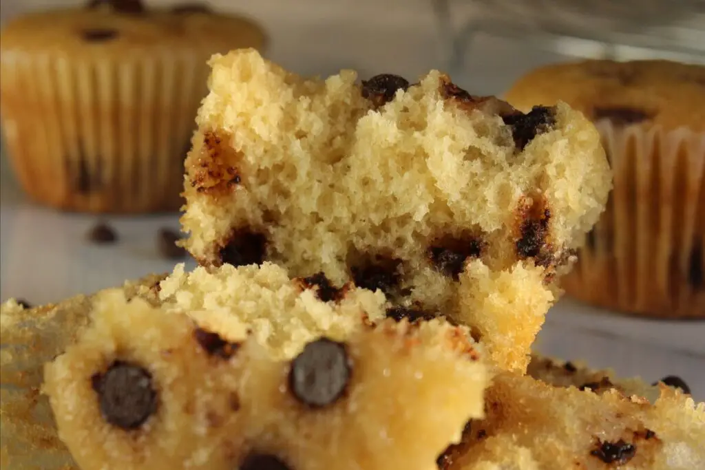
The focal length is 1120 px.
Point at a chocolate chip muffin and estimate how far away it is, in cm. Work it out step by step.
Position in the image: (396, 191)
Edges: (192, 148), (583, 233)
Size in the image = √((583 - 192)² + (233 - 148)²) = 400 px
True size ≈ 6.2 cm
Distance = focal length · true size / size in the image = 1120 · 6.2 / 400 = 17.4 cm
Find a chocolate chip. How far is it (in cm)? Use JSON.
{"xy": [320, 373], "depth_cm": 13.5}
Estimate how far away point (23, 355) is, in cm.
15.3
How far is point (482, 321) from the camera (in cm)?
17.1
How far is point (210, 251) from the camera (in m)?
0.177
